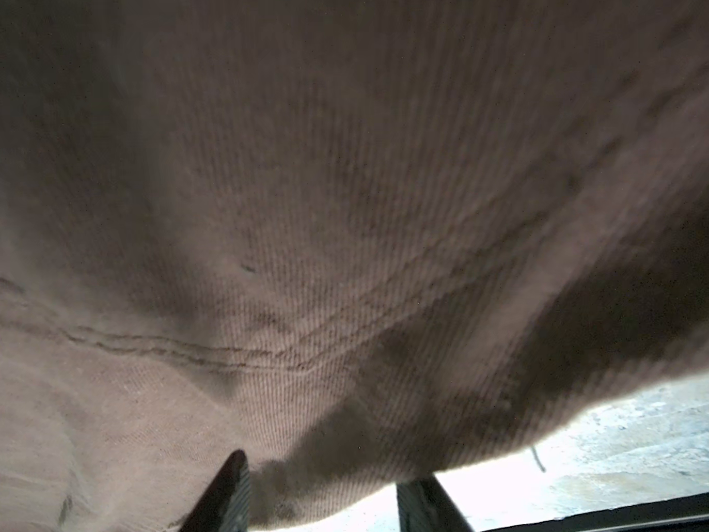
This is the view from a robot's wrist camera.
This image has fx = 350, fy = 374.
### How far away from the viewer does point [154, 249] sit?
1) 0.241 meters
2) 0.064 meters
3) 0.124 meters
2

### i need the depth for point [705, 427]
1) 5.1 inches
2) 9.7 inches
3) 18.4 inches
1

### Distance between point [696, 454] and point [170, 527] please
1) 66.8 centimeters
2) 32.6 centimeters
2

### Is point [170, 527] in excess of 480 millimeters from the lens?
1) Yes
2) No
2

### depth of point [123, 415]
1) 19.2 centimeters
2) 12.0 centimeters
2

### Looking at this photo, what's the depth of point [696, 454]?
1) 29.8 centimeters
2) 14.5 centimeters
2

